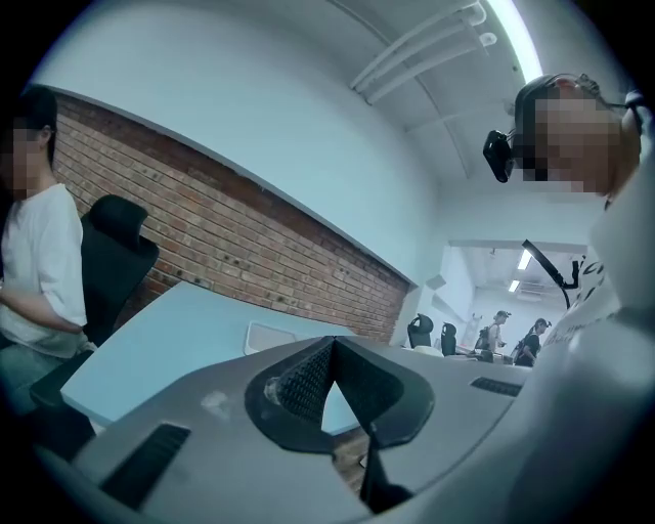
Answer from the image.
the spot at pixel column 358, row 298 depth (from camera): 1.36 m
estimated depth of the spot at pixel column 471, row 227: 1.50 m
depth gap the spot at pixel column 319, row 290 vs the spot at pixel column 214, row 293: 0.40 m
the spot at pixel column 308, row 193 depth value: 0.88 m
